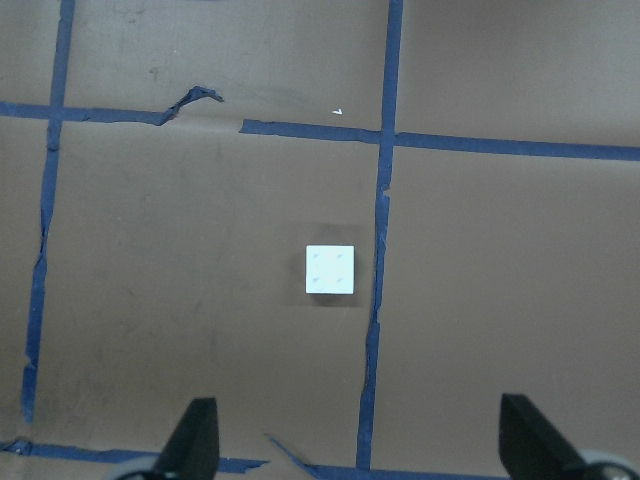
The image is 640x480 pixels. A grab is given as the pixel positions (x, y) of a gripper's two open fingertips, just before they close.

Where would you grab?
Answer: [[292, 269], [367, 269]]

